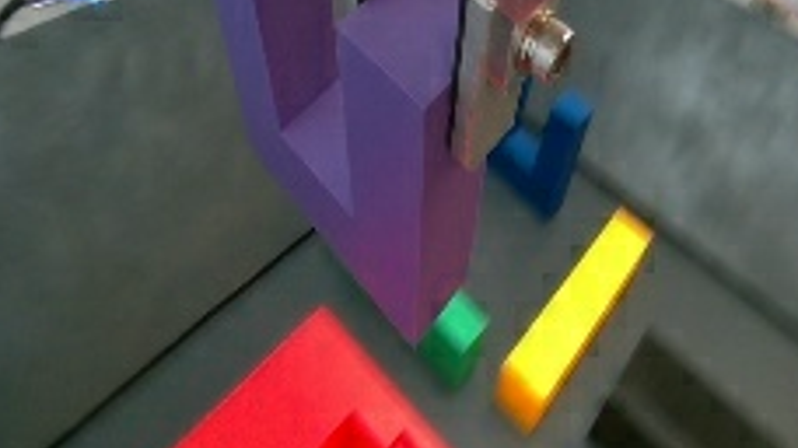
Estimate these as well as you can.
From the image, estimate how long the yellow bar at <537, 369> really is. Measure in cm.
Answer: 20.8 centimetres
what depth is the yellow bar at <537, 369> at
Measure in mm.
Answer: 428 millimetres
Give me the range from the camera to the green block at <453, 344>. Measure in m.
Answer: 0.427 metres
